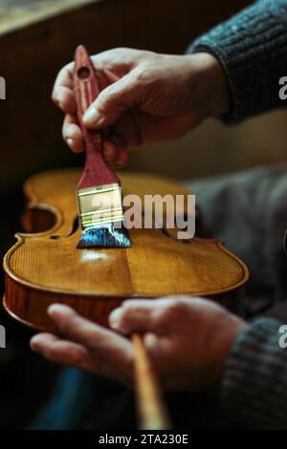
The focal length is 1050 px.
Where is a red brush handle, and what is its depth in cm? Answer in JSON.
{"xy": [91, 137], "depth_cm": 102.3}
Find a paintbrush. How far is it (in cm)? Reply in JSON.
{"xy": [97, 171], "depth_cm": 97.8}
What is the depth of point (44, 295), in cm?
79.7
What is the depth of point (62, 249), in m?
0.891
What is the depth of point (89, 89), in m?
1.031
